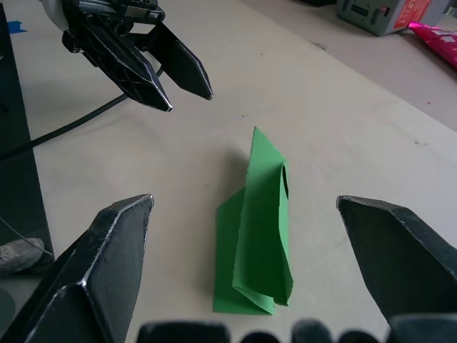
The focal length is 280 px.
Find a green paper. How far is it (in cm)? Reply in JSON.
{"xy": [253, 280], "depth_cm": 16.1}
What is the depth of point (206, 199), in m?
0.220
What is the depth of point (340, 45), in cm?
40.9
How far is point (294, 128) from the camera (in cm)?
27.3
